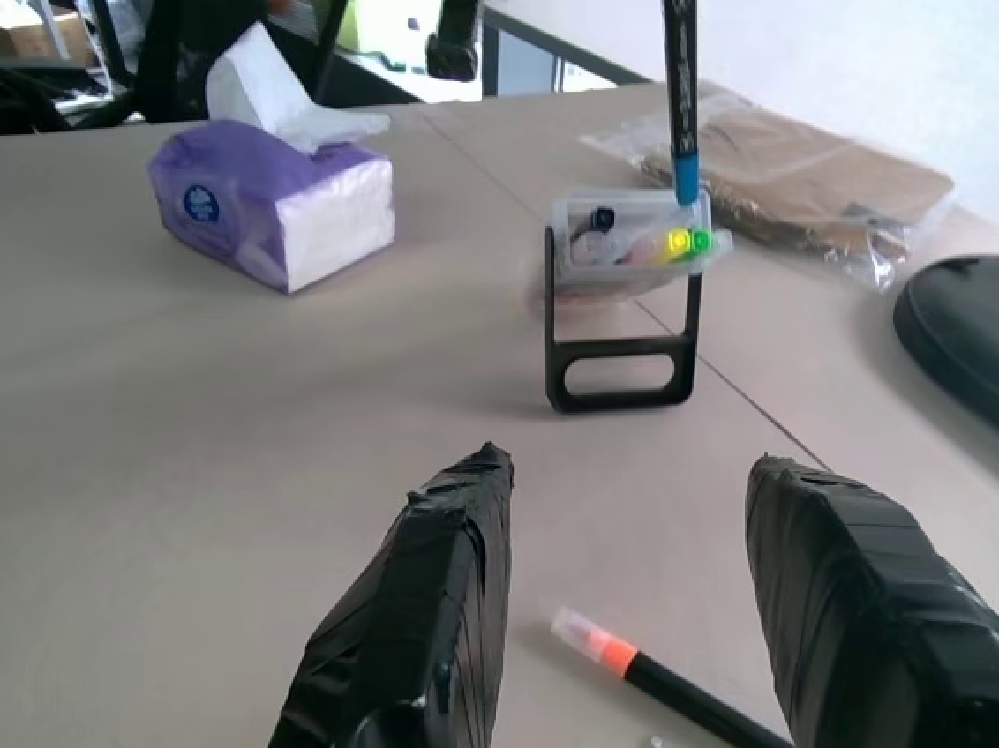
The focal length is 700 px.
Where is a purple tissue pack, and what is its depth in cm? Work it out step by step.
Location: (288, 216)
Opposite edges: (152, 186), (393, 232)
Apparent span = sqrt((393 - 152)^2 + (232 - 186)^2) = 245 px
Actual span ≈ 13.4 cm
Distance from the camera = focal length * actual span / apparent span = 700 * 13.4 / 245 = 38.3 cm
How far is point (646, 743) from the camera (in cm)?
21.5
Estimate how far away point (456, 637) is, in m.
0.063
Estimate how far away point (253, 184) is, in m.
0.354
